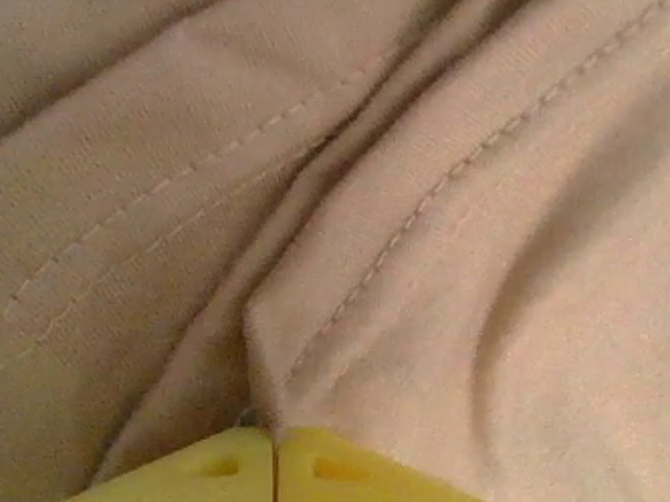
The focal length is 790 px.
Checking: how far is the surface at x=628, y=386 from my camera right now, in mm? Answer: 124 mm
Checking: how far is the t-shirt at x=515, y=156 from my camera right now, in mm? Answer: 98 mm
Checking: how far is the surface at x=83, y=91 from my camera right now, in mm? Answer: 75 mm
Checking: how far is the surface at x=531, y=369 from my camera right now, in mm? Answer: 113 mm
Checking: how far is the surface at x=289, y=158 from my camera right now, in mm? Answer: 87 mm
